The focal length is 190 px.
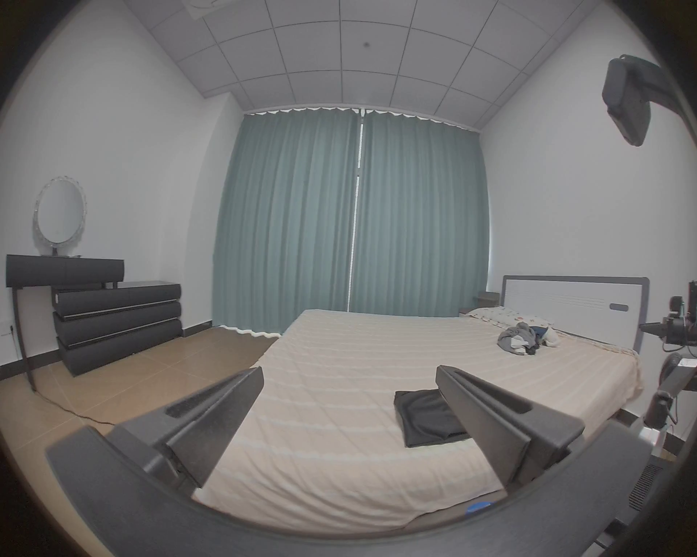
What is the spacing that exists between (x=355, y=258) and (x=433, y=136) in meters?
1.908

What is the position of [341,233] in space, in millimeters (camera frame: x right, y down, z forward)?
(-65, -483, 1976)

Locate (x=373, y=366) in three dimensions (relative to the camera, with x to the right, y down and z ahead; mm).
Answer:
(97, 327, 660)

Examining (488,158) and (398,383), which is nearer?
(398,383)

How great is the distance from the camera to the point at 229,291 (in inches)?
77.90

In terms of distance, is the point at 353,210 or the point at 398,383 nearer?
the point at 398,383

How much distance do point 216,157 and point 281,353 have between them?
91.48 inches

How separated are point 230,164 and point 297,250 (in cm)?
147.9

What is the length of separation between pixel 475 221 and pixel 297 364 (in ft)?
7.915

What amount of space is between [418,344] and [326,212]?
1.601 meters

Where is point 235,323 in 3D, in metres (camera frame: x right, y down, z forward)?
(-1.316, 0.530, 1.996)

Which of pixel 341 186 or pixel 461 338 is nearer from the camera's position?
pixel 461 338

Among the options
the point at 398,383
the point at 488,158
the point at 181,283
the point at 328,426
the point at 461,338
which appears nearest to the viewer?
the point at 328,426

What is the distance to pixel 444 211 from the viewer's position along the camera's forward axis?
1.966m

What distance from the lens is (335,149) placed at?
1.941 meters

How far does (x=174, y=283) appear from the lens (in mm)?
1411

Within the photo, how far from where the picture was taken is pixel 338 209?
6.458ft

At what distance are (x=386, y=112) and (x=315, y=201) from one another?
5.157ft

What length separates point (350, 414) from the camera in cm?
39.1

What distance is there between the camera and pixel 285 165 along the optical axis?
194.7 cm

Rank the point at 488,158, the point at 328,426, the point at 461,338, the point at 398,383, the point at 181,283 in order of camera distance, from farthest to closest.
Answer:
1. the point at 488,158
2. the point at 181,283
3. the point at 461,338
4. the point at 398,383
5. the point at 328,426

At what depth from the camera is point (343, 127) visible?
1.929 m

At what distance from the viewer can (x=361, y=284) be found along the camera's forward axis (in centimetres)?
199.5
